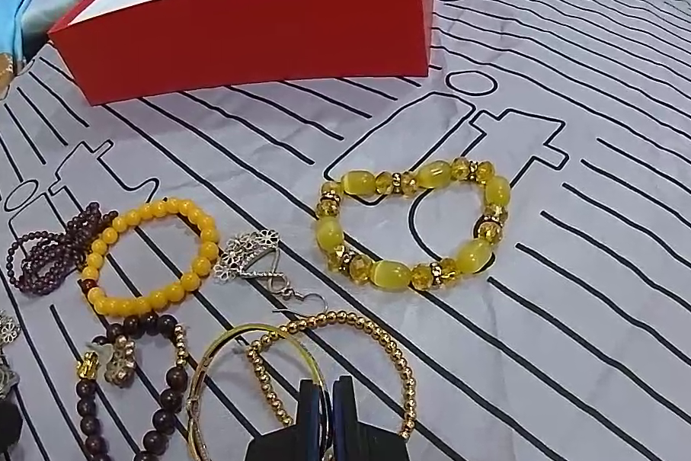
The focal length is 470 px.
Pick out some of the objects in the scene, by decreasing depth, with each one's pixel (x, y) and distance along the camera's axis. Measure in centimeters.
1. dark brown bead bracelet: [49, 258]; 20.5 cm
2. orange bead bracelet: [103, 305]; 18.0 cm
3. yellow crystal bracelet: [475, 254]; 16.1 cm

